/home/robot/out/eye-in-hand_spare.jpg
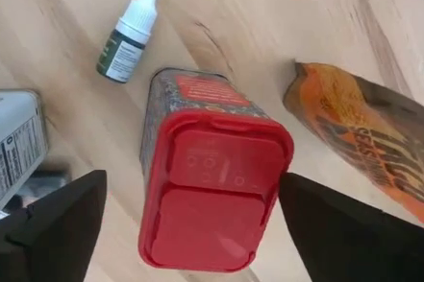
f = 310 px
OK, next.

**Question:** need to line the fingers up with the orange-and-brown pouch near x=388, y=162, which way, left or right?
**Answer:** Right.

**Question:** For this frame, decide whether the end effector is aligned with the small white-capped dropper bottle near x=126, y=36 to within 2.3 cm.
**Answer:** Nope.

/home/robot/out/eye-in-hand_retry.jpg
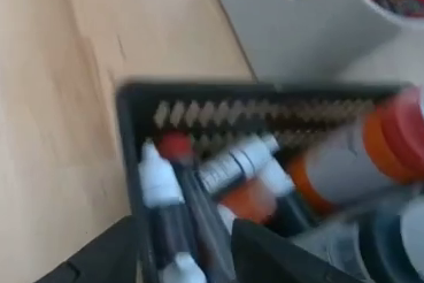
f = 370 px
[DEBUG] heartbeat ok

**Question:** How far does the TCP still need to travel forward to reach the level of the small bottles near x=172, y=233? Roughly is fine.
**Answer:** 2 cm.

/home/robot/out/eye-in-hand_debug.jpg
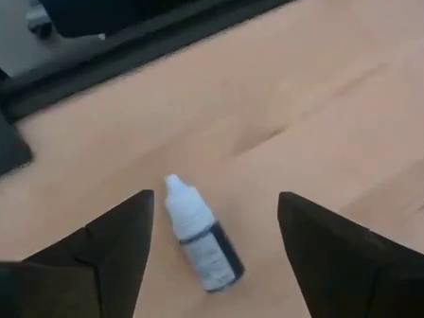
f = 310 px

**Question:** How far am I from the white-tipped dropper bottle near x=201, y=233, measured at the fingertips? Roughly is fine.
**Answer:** 2 cm.

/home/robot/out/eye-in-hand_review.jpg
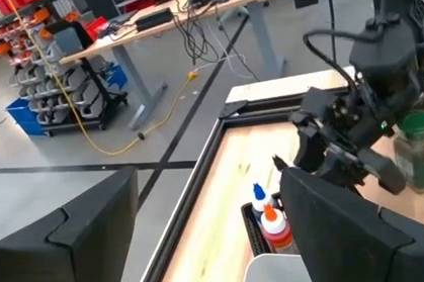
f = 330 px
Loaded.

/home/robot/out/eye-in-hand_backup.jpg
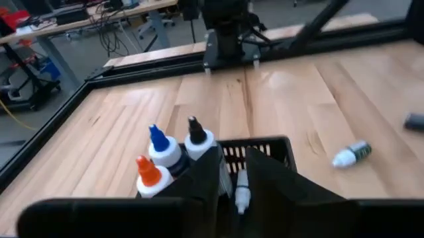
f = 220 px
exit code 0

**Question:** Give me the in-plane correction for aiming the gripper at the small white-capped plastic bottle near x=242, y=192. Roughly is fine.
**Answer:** 2 cm to the right; 9 cm down.

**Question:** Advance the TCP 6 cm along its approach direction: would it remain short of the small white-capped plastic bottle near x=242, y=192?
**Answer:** Yep.

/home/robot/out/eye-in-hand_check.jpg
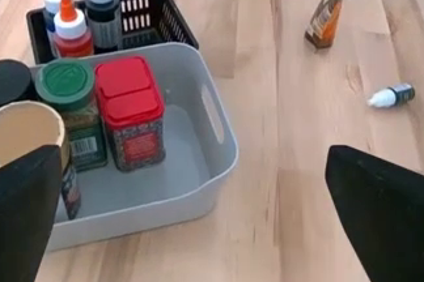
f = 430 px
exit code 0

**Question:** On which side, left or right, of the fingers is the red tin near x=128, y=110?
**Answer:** Left.

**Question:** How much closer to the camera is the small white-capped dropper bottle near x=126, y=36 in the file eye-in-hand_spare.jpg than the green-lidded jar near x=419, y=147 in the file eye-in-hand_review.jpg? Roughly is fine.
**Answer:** 25 cm.

